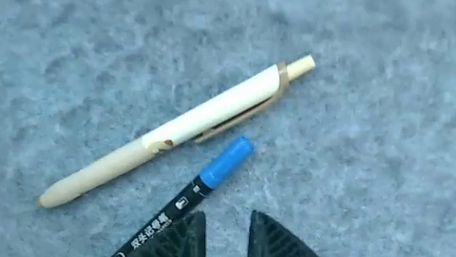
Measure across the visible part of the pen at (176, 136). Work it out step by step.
Real size ≈ 14.0 cm
Opposite edges: (45, 207), (314, 62)
Size in pixels = sqrt((314 - 45)^2 + (207 - 62)^2) = 306 px
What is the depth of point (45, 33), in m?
0.161
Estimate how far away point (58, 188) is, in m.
0.169
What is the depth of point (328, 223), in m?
0.159
